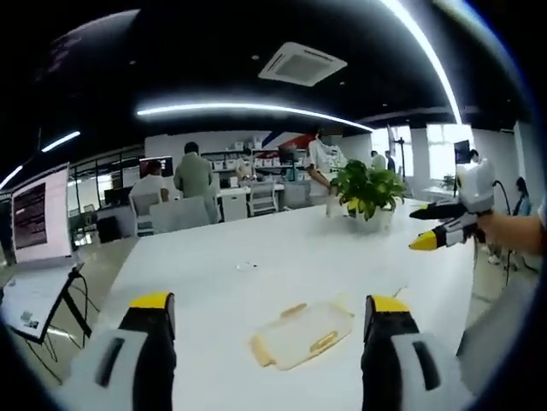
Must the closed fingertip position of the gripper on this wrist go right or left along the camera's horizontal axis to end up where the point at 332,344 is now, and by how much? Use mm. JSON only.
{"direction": "right", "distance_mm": 110}

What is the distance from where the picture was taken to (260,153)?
5874mm

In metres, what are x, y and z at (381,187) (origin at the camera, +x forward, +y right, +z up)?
(0.658, 0.471, 0.104)

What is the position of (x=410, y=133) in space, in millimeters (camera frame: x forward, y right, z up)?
(4005, 4436, 2511)

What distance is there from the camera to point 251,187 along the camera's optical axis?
315.8 centimetres

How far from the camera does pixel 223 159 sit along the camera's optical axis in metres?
5.305

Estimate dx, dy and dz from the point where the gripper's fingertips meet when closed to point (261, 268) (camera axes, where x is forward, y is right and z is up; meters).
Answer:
(0.418, -0.025, -0.123)

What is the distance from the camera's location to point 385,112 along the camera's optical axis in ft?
13.147

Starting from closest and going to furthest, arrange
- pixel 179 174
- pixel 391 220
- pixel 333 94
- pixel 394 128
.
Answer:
1. pixel 391 220
2. pixel 179 174
3. pixel 333 94
4. pixel 394 128

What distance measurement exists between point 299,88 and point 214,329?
419.1cm

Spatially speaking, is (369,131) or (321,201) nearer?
(321,201)

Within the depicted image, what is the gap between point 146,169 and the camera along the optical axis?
2.202 m

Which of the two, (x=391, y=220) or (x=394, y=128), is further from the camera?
(x=394, y=128)

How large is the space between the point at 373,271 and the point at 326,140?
1481 mm

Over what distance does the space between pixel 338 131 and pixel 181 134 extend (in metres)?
4.931

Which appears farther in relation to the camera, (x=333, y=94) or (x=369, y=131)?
(x=369, y=131)

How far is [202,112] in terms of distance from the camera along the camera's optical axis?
427.4 centimetres

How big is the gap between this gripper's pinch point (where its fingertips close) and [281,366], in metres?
0.214

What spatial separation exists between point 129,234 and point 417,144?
27.258 ft

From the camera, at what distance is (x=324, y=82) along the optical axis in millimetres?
2854

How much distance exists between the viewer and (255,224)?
1039mm

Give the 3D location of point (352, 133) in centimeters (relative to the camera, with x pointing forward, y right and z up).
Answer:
(581.5, 307.5, 297.8)

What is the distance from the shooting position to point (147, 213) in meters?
1.883

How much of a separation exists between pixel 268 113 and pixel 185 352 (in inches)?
228.62

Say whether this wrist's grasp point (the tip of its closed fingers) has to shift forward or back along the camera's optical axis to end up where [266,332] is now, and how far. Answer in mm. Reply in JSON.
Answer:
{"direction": "forward", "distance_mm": 166}

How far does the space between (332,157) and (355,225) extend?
1.027 m

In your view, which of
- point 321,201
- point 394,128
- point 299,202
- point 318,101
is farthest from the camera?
point 394,128
